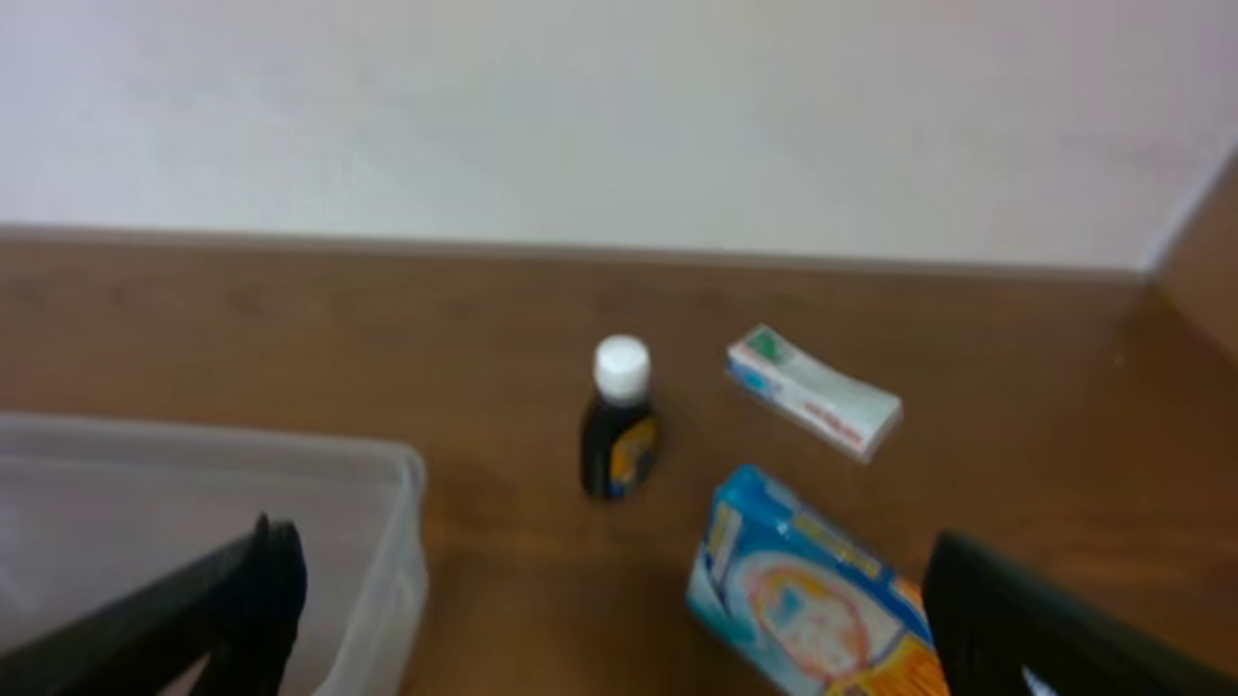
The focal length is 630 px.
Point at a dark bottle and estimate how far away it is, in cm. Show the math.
Position in the image: (621, 422)
Endpoints: (587, 415), (655, 420)
Size in the image = √((655 - 587)² + (420 - 415)²) = 68 px
True size ≈ 4.2 cm
Depth = focal length × true size / size in the image = 630 × 4.2 / 68 = 38.9 cm
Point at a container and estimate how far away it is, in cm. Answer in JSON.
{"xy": [130, 495], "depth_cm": 34.1}
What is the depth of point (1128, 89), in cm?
52.3
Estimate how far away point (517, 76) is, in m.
0.527
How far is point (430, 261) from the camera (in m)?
0.612
